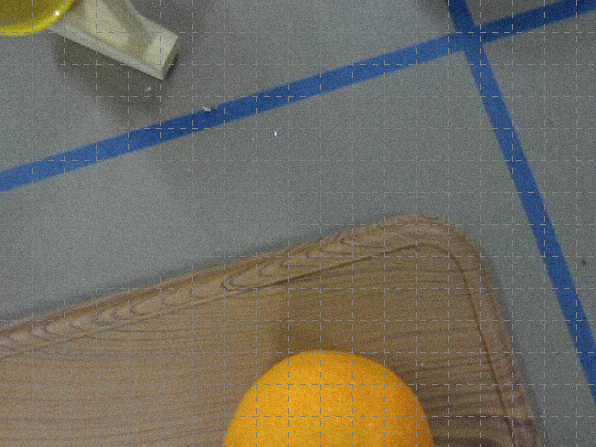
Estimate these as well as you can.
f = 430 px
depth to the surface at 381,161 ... 0.23 m.
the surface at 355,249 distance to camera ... 0.21 m.
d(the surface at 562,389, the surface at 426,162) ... 0.13 m.
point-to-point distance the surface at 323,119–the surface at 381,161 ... 0.04 m.
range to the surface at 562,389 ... 0.22 m.
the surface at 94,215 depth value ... 0.23 m.
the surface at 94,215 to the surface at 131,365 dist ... 0.08 m.
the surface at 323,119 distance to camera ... 0.23 m.
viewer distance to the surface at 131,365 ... 0.21 m.
